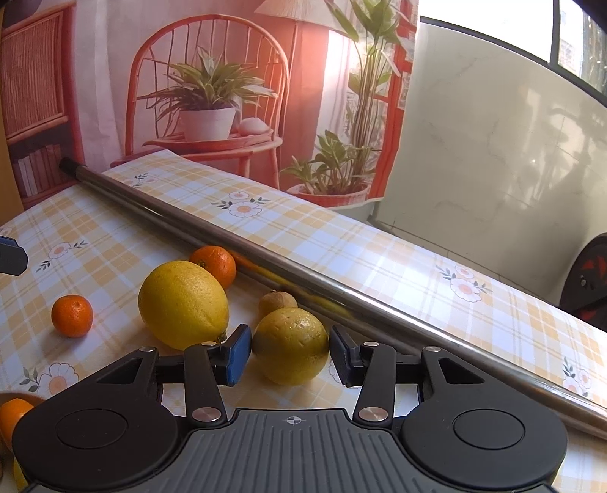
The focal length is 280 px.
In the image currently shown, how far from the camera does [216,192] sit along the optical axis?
366 millimetres

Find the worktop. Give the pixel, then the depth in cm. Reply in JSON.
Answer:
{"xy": [379, 266], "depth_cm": 27.1}

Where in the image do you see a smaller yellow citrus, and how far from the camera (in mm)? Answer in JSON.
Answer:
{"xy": [290, 345], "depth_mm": 129}

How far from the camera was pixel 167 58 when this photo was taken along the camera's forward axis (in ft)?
1.520

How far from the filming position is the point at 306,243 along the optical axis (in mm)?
289

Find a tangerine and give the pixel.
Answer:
(214, 264)

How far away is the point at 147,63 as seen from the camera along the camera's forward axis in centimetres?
44.6

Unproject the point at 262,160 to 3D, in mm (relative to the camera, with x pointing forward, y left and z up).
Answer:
(751, 76, 292)

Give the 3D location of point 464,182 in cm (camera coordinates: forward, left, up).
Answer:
(98.6, -72.9, 34.6)

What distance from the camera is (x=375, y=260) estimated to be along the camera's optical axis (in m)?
0.278

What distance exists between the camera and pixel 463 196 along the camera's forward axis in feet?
3.328

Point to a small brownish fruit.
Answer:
[278,300]

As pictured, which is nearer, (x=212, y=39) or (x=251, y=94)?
(x=212, y=39)

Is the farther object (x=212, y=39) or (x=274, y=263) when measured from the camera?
(x=212, y=39)

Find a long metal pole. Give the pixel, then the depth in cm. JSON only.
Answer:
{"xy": [304, 283], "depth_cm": 20.5}

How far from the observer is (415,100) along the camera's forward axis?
0.888 meters

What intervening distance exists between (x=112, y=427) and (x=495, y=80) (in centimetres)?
129.8

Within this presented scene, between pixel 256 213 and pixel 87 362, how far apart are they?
0.240 meters

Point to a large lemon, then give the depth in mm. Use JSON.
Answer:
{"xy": [183, 303], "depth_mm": 153}

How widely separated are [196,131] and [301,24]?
0.400 meters

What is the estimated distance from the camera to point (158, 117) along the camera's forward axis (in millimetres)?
545

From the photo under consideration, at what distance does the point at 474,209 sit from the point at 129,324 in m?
1.266

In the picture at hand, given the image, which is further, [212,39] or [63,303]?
[212,39]
